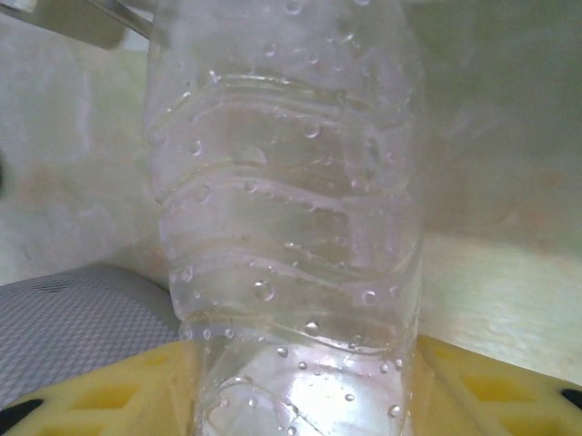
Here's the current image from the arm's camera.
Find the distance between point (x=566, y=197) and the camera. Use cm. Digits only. 10.5
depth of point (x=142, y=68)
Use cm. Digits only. 16.7
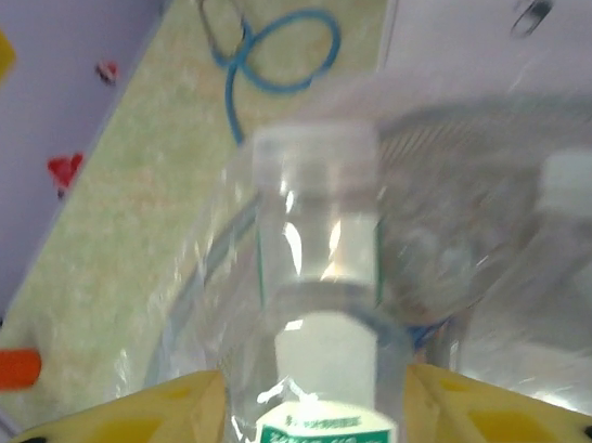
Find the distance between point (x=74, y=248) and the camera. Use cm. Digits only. 59.8
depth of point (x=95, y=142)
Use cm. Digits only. 71.9
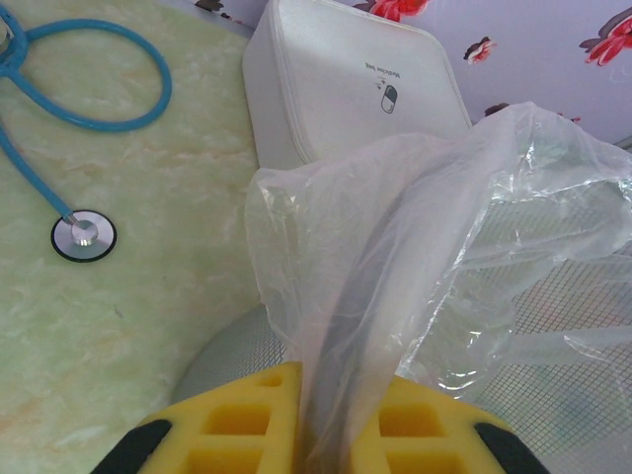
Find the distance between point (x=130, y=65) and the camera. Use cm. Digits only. 38.6
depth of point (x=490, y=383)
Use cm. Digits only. 24.2
